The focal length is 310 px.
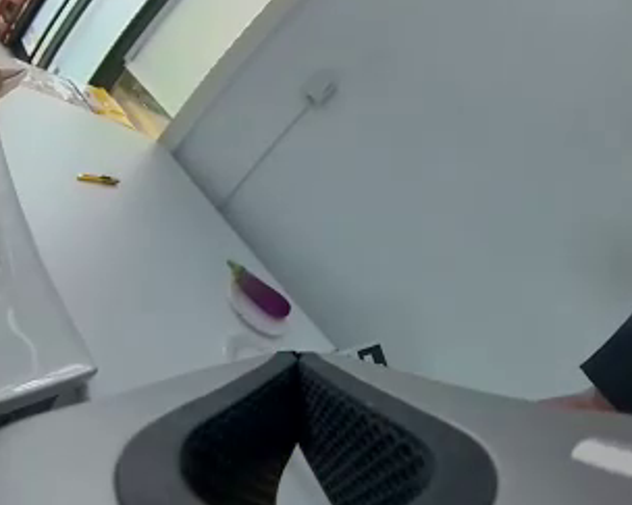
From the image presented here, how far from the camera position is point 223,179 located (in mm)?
1008

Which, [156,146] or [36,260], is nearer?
[36,260]

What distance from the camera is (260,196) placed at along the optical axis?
98.3 centimetres

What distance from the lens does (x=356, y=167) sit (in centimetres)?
90.5

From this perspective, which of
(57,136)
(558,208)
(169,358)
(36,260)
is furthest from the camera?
(558,208)

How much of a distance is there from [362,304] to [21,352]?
82.7cm

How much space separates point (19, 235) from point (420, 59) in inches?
40.90

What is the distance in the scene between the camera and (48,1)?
158.8 centimetres

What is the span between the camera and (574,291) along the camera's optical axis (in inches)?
31.17

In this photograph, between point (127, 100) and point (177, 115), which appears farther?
point (127, 100)

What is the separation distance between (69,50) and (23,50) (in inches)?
31.66

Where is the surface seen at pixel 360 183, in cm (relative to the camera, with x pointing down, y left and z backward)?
(-20.1, -13.4, -90.7)

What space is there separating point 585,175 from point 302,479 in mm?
1017

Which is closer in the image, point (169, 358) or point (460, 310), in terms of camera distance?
point (169, 358)

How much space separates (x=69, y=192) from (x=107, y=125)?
1.460 feet

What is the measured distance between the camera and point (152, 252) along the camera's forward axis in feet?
1.781

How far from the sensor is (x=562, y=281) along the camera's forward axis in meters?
0.798

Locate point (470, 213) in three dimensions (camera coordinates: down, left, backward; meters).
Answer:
(-0.103, -0.438, -0.841)

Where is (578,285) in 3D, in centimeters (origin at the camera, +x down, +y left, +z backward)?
(11.9, -76.5, -78.7)

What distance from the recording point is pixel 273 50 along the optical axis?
92.3cm

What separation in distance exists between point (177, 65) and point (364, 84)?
1148mm

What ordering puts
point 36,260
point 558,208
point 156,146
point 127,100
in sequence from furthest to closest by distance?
point 127,100 → point 156,146 → point 558,208 → point 36,260

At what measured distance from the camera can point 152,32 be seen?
1.428 m
